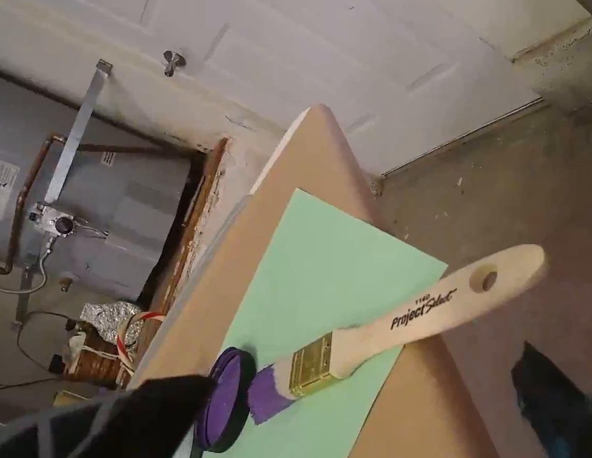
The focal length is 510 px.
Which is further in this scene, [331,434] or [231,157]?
[231,157]

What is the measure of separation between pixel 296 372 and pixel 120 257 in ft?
5.336

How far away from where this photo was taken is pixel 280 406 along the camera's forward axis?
279mm

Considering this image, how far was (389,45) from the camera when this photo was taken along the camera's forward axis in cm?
126.8

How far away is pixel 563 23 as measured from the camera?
97.0 cm

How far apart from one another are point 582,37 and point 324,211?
90.2cm

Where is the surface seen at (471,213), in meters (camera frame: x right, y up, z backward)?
(0.489, 0.051, -1.380)

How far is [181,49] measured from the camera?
154.3 cm

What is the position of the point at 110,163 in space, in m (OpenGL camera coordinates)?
(-0.645, 0.230, -1.795)

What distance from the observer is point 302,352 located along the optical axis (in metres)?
0.264

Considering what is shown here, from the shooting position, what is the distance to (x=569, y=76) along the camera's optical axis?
1.047m

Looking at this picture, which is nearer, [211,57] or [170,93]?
[211,57]

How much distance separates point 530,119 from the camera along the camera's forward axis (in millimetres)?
1312

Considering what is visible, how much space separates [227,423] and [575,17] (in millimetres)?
1034

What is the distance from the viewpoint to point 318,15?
4.070ft

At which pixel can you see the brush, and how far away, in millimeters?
(375, 335), 216 millimeters

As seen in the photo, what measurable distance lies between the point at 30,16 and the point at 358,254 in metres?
1.665

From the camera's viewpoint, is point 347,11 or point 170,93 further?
point 170,93
